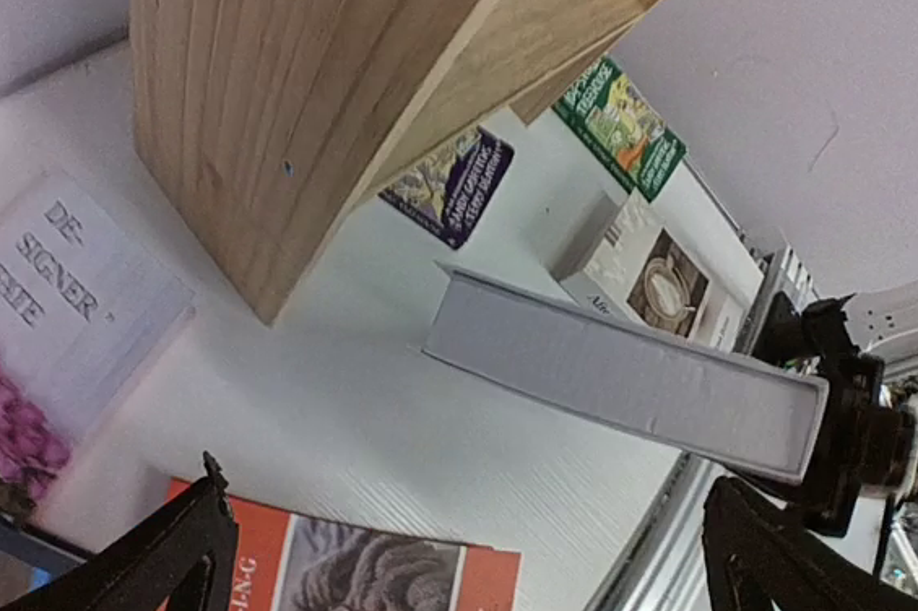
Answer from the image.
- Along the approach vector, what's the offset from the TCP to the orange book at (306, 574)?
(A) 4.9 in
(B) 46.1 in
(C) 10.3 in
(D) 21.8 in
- A
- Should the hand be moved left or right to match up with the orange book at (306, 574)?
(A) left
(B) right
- A
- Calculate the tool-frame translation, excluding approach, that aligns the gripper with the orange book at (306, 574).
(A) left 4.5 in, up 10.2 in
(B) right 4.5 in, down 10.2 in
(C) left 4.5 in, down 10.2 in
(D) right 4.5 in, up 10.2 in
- C
